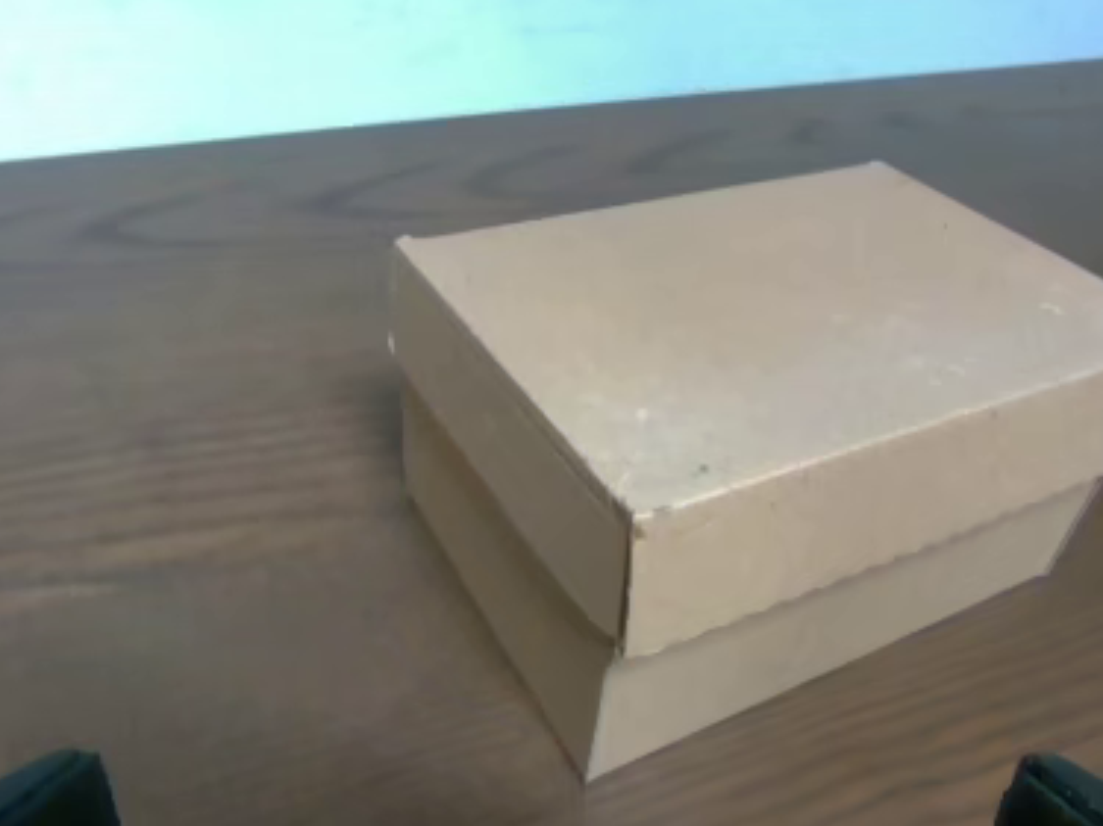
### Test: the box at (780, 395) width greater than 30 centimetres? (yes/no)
no

